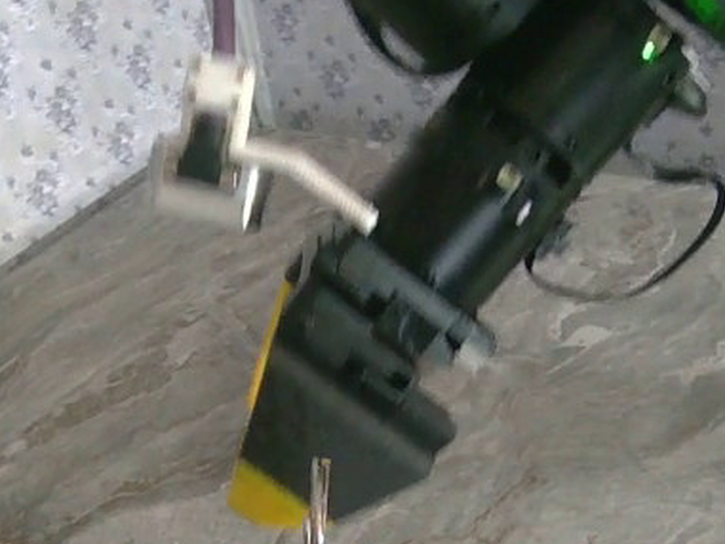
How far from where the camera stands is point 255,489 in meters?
0.219

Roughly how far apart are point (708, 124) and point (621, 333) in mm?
299

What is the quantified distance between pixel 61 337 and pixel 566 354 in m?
0.390

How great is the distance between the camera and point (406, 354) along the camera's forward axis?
221 millimetres

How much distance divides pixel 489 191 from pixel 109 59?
66.1 cm

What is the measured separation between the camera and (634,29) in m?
0.235

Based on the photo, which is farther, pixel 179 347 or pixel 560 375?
pixel 179 347

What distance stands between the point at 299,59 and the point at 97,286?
41.3 cm

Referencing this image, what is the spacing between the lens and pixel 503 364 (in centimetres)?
51.3

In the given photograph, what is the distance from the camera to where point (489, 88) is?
0.245 meters

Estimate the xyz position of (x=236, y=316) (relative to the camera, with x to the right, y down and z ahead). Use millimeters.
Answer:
(-100, 36, 589)

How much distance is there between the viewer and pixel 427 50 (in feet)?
0.761

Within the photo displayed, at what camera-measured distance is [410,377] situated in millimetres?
217

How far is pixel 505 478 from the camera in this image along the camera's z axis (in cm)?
43.1

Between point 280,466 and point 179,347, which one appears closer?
point 280,466

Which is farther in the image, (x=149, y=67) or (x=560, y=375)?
(x=149, y=67)

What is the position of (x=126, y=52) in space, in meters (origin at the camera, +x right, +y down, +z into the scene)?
(-0.257, -0.238, 0.809)
